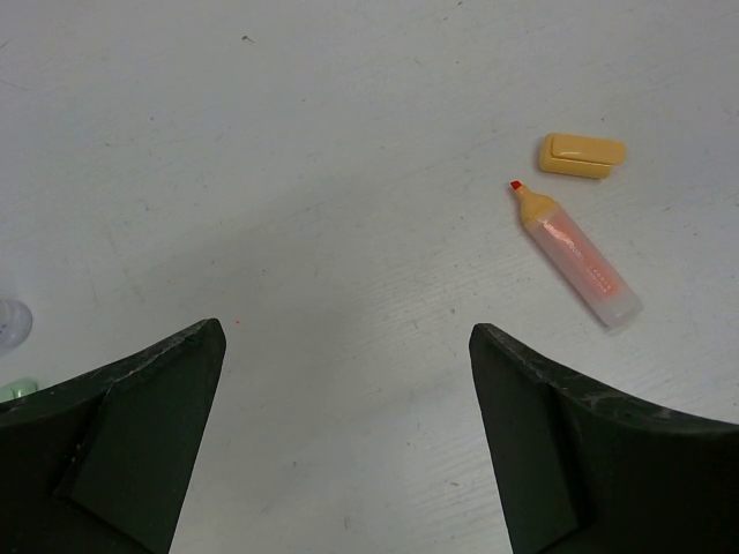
How far off is the spot at pixel (293, 186) from whoever took this picture (centimetres)? Answer in JSON. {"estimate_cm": 30.0}
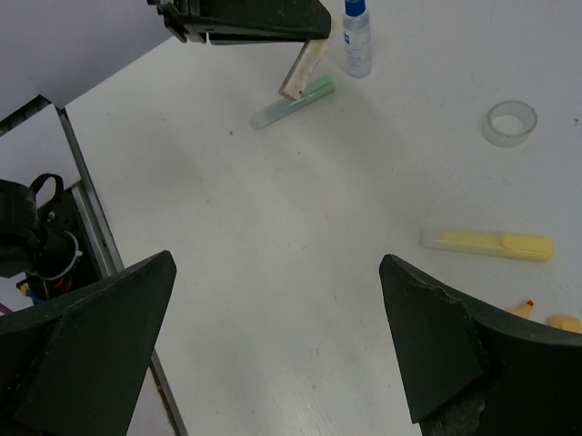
How far off is the spot at pixel (253, 382) from whoever took this picture (centimetres)? Answer in JSON. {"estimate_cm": 36.1}
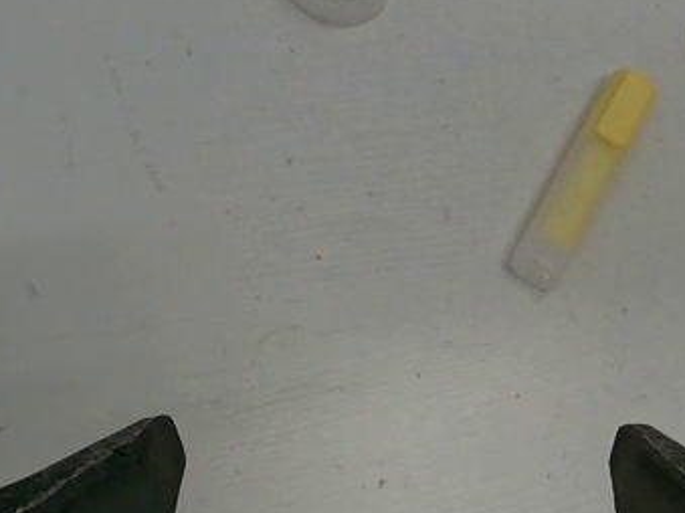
How far off is the spot at pixel (550, 170) from whoever took this picture (centimetres)? Answer in JSON. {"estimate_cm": 35.9}
